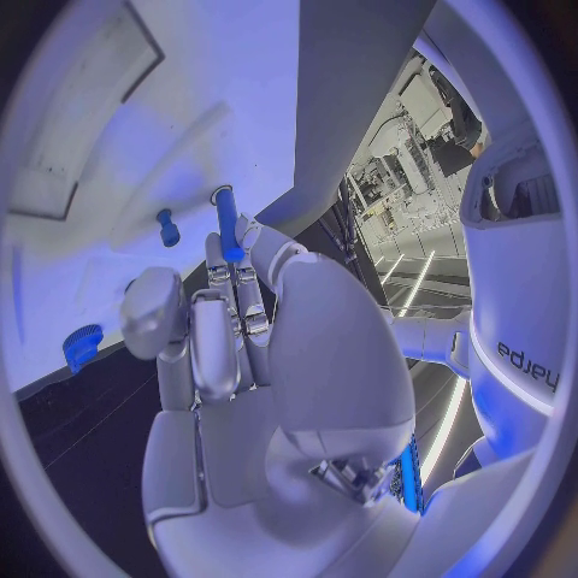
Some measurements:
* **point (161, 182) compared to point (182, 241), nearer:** point (161, 182)
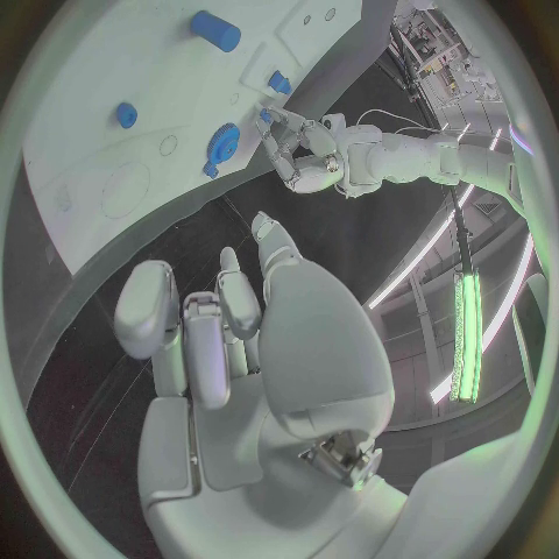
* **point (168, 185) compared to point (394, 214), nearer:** point (168, 185)
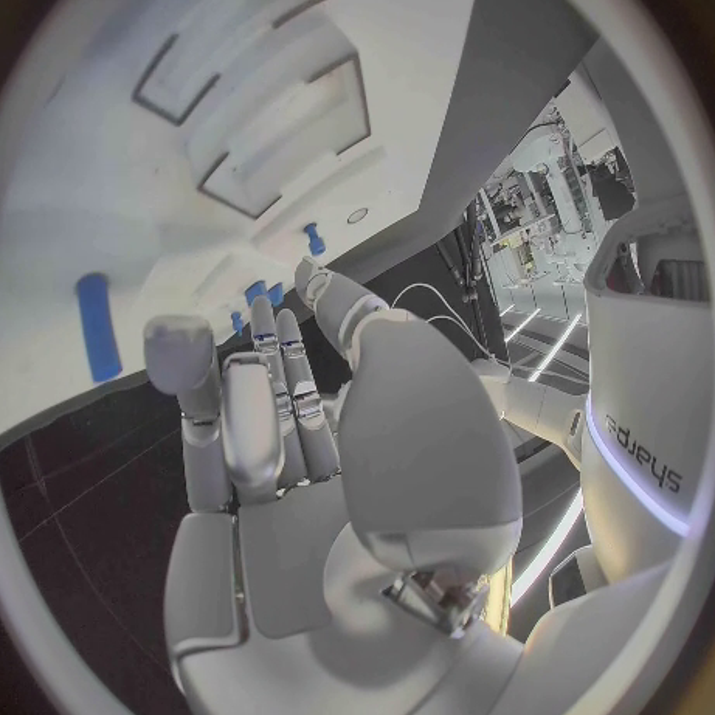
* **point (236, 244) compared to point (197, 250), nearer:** point (197, 250)
